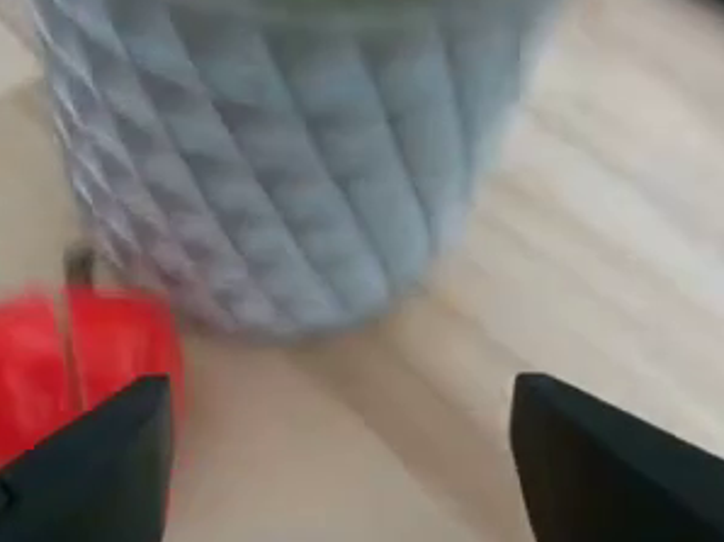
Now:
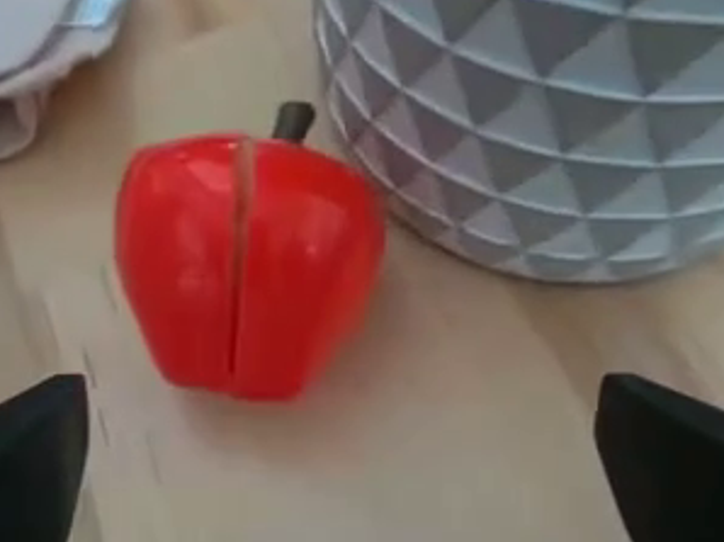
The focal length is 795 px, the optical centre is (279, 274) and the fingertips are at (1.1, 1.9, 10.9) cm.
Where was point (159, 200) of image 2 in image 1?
out of view
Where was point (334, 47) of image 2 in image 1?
[102, 196]
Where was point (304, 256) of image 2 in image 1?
[121, 374]
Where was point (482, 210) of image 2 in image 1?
[252, 302]
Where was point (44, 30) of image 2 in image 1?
out of view
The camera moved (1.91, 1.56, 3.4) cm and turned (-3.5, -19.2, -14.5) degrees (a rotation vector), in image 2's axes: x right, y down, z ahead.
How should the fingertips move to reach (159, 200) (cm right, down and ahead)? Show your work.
In image 1: out of view, so can't triangulate
Depth ≈ 15.5 cm
Right of the camera = (x - centre x) * depth / focal length = (159 - 279) * 15.5 / 795 = -2.3 cm
Down from the camera = (y - centre y) * depth / focal length = (200 - 274) * 15.5 / 795 = -1.4 cm
From the fingertips = (right, down, depth) - fingertips = (-2.3, -1.4, 15.5) - (1.1, 1.9, 10.9) = (-3.4, -3.3, 4.6) cm
Is that point where the fingertips would close? no
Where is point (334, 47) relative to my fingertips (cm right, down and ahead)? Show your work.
In image 1: (102, 196)
Lens distortion: small
Corrected for the turn = (102, 196) rotated by (3.5, 19.2, 14.5) degrees = (400, 140)
Shift in y = 140 - 47 = 93 px
Pixels from centre = 140 - 274 = -134 px
Depth = (focal length * move down - pixels from centre * move ahead) / shift = (795 * 1.56 - (-134) * 3.4) / 93 = (1240.2 - (-455.6)) / 93 = 1695.8 / 93 = 18.2 cm
Right of the camera = (x - centre x) * depth / focal length = (334 - 279) * 18.2 / 795 = 1.3 cm
Down from the camera = (y - centre y) * depth / focal length = (47 - 274) * 18.2 / 795 = -5.2 cm
From the fingertips = (right, down, depth) - fingertips = (1.3, -5.2, 18.2) - (1.1, 1.9, 10.9) = (0.2, -7.1, 7.3) cm
Is that point where the fingertips would close? no
